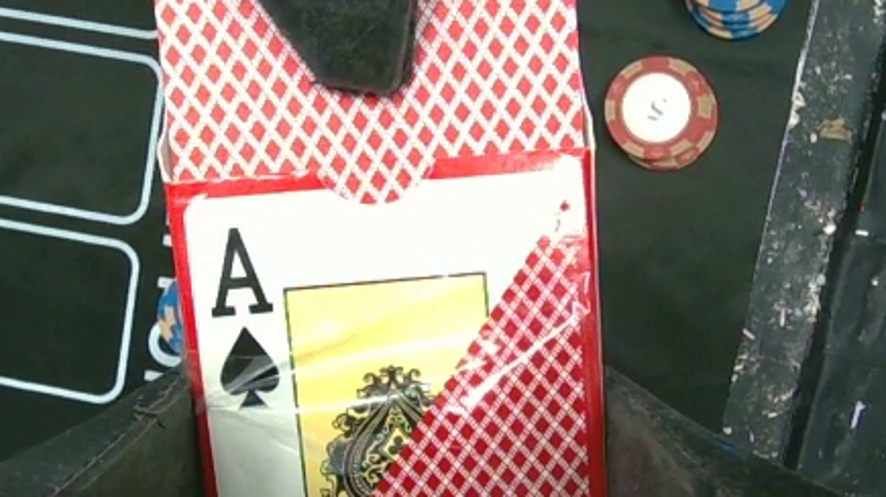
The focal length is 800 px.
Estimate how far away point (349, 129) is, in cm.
12.2
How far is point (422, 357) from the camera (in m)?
0.12
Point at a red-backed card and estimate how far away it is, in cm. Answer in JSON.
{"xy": [383, 255], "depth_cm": 12.2}
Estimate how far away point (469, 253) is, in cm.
12.2
